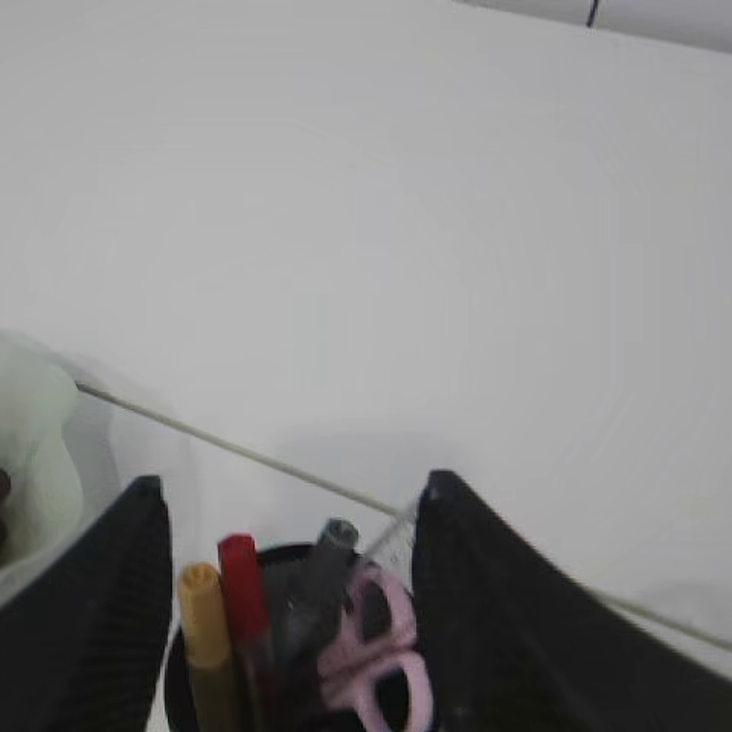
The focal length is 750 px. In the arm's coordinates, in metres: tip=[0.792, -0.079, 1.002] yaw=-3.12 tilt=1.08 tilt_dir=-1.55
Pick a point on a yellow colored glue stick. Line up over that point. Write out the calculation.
Yellow colored glue stick: at (205, 622)
Spot straight below the gripper: (280, 686)
Offset right in the image ≈ -0.022 m
Offset up in the image ≈ 0.011 m
Image right, in the arm's axes = (cos(yaw), sin(yaw)) = (cos(-3.12), sin(-3.12)) = (-1.000, -0.022)
Image up, in the arm's axes = (-sin(yaw), cos(yaw)) = (0.022, -1.000)
Move = offset right × image right + offset up × image up = -0.022 × (-1.000, -0.022) + 0.011 × (0.022, -1.000) = (0.022, -0.011) m
New position = tip + move = (0.792, -0.079) + (0.022, -0.011) = (0.814, -0.090) m
Distance to move = √(0.022² + (-0.011)²) = 0.025 m
Lined up already (within 0.02 m)? 0.025 ≥ 0.02, so no
